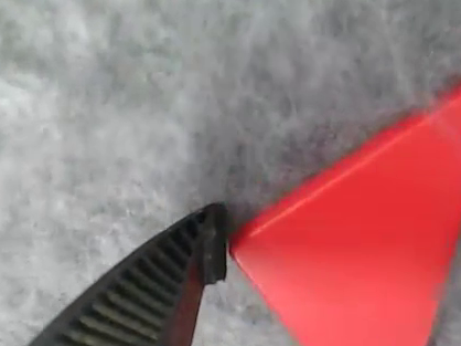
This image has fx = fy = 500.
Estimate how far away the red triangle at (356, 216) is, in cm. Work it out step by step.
True size: about 3.9 cm
Edge pixels: (286, 196), (454, 245)
Apparent size = sqrt((454 - 286)^2 + (245 - 196)^2) = 175 px
Depth = focal length * true size / apparent size = 500 * 3.9 / 175 = 11.1 cm
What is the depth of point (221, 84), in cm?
10.8
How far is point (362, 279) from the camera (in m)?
0.114
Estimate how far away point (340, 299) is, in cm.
11.6
